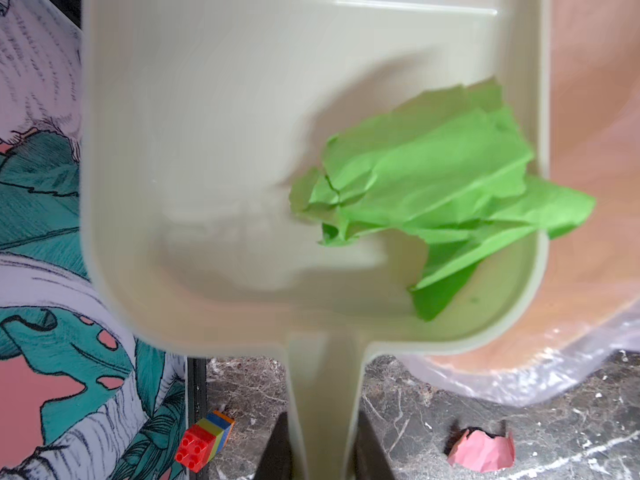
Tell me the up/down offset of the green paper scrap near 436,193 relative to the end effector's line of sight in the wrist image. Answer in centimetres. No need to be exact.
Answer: 7 centimetres up
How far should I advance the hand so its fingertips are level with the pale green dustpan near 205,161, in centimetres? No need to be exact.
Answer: Approximately 4 centimetres
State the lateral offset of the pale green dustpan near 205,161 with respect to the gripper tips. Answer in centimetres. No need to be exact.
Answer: 4 centimetres to the left
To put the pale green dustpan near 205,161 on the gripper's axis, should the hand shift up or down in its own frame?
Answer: Up
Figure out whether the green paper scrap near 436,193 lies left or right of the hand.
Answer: Right
